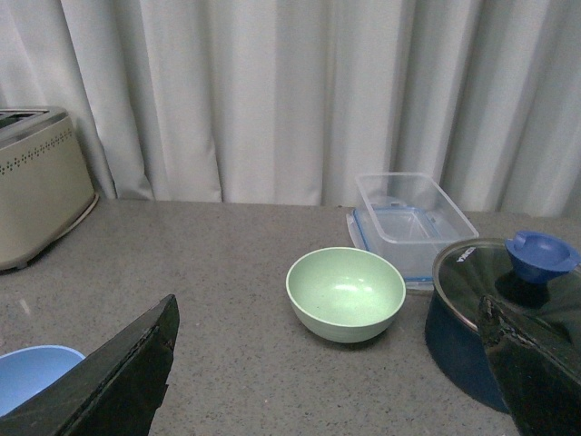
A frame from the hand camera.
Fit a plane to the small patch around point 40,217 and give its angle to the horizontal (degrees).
90 deg.

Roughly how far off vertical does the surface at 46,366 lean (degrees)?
20 deg.

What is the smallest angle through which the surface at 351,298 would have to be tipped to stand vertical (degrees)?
67 deg.

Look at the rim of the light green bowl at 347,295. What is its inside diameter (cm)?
12.7 centimetres.

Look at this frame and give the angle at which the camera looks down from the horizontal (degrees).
29 deg.

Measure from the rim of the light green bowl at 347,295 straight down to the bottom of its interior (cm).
5.3 centimetres.

